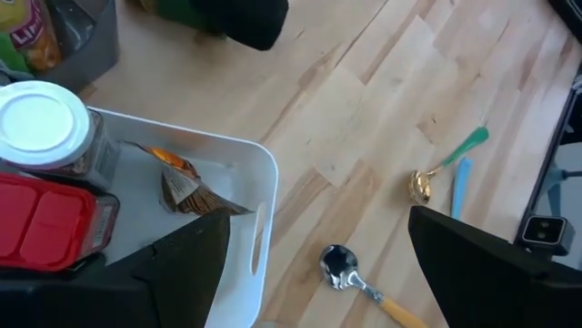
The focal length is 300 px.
to point at the red box at (x=45, y=223) how must the gripper move in left right and up down
1. right: 149 mm, then down: 30 mm
2. left: 149 mm, then up: 30 mm
3. right: 149 mm, then up: 30 mm
4. left: 149 mm, then down: 30 mm
4. left: 149 mm, then down: 30 mm
In which lateral direction, left or right, does the tray at (x=264, y=182) sit relative to the gripper?
1. right
2. left
2. left
What planar nudge makes the fingers point straight at the white-lidded jar at (x=41, y=123)?
1. left: 139 mm, then down: 26 mm
2. right: 139 mm, then up: 26 mm
3. right: 139 mm, then down: 26 mm
4. left: 139 mm, then up: 26 mm
4. left: 139 mm, then up: 26 mm
Tool tip moves 30 mm along its heading. Still short of the red box at (x=45, y=223) afterwards?
1. No
2. Yes
2. Yes
What's the forward offset of the tray at (x=264, y=182) from the fingertips along the tool axis?
1. 123 mm
2. 181 mm
1. 123 mm
Would the white-lidded jar at (x=41, y=123) remain out ahead of the end effector after it moves 20 mm forward?
1. Yes
2. No
1. Yes
